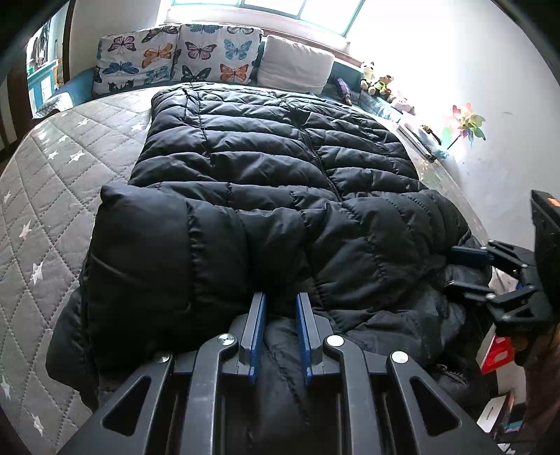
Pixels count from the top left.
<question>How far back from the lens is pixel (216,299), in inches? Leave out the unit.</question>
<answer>3.9</answer>
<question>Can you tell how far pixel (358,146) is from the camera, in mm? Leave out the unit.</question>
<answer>330</answer>
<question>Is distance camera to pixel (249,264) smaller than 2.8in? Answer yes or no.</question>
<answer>No.</answer>
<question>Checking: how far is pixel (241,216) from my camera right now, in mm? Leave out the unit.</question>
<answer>127</answer>
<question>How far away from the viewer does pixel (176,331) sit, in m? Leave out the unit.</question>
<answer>0.083</answer>
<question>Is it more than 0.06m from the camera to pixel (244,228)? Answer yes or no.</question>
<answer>Yes.</answer>
